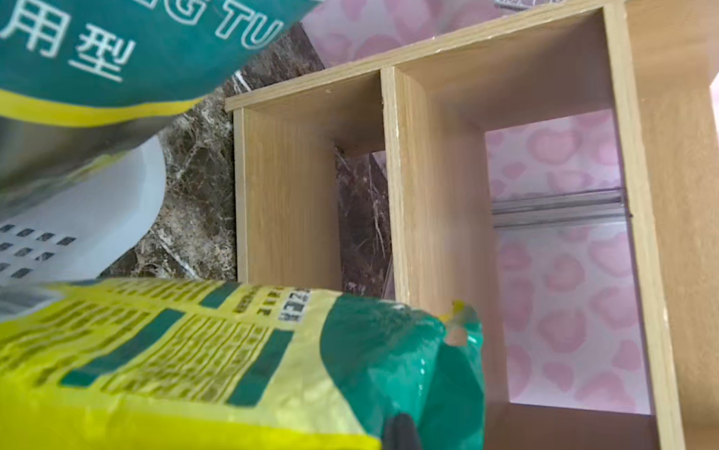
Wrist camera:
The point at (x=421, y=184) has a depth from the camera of 14.3 inches.
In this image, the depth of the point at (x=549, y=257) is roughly 27.1 inches.
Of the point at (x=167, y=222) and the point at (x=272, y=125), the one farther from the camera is the point at (x=272, y=125).
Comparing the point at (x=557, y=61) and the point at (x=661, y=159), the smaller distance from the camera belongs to the point at (x=557, y=61).
